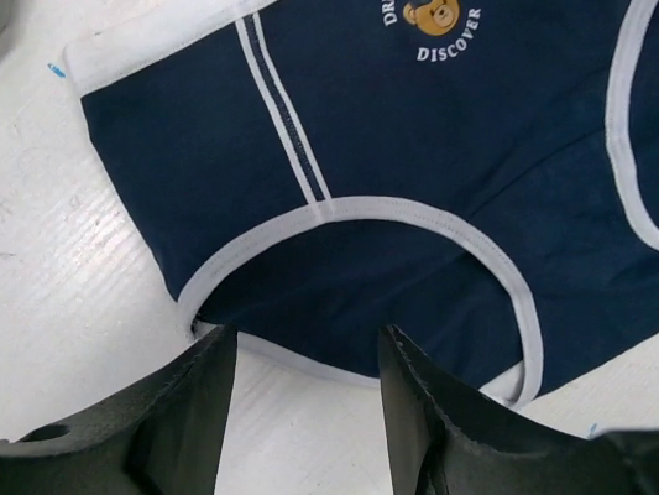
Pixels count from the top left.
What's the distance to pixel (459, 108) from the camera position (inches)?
7.3 in

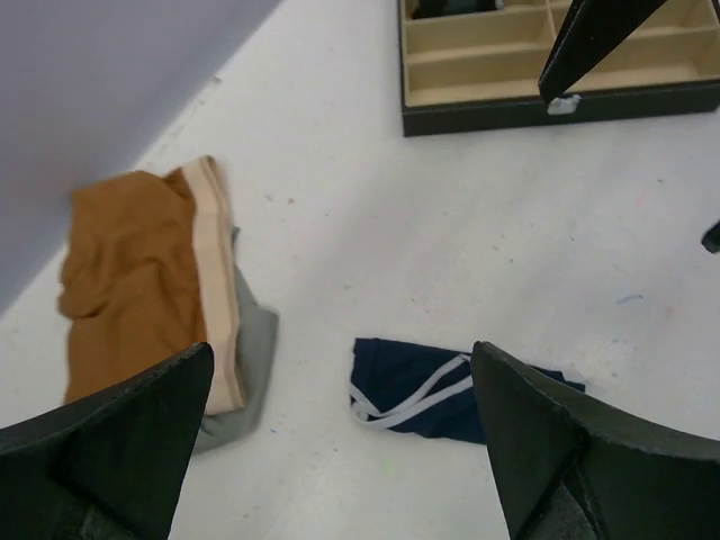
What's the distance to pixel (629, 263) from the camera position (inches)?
16.9 in

